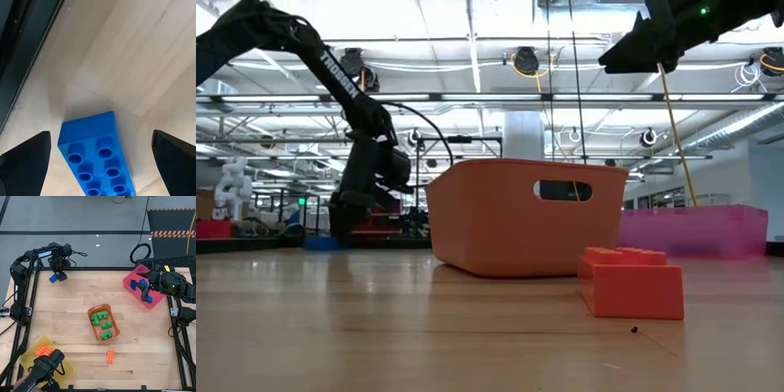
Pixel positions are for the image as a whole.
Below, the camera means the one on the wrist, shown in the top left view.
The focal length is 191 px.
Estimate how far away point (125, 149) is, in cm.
11.8
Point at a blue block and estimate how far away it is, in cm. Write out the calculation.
Location: (97, 162)
Edges: (71, 171), (124, 156)
Apparent size = sqrt((124 - 71)^2 + (171 - 156)^2) = 55 px
Physical size ≈ 3.0 cm
Depth = focal length * physical size / apparent size = 191 * 3.0 / 55 = 10.4 cm
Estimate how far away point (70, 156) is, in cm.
10.1
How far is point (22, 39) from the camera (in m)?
0.074
